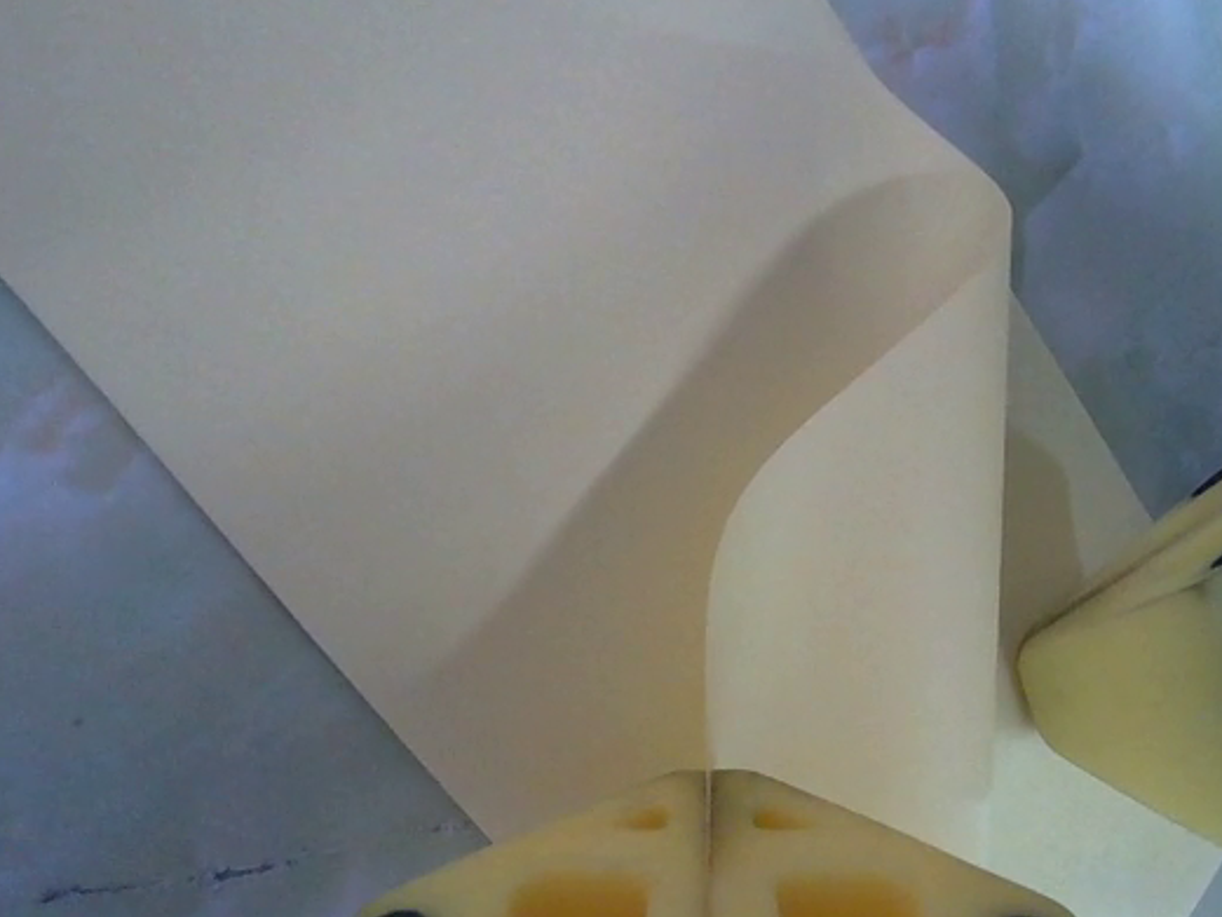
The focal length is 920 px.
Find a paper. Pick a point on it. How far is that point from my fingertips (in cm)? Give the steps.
Where the fingertips would meet: pixel (709, 763), depth ≈ 9.5 cm
Paper: pixel (493, 252), depth ≈ 10.0 cm
Forward = object depth − fingertip depth = 10.0 − 9.5 = 0.5 cm
Right of the fingertips ≈ -2.3 cm
Down from the fingertips ≈ -5.4 cm
Distance = √(forward² + right² + down²) = √(0.5² + (-2.3)² + (-5.4)²) = 5.9 cm
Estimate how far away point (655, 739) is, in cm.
10.2
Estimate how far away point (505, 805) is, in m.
0.095
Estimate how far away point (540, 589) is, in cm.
9.9
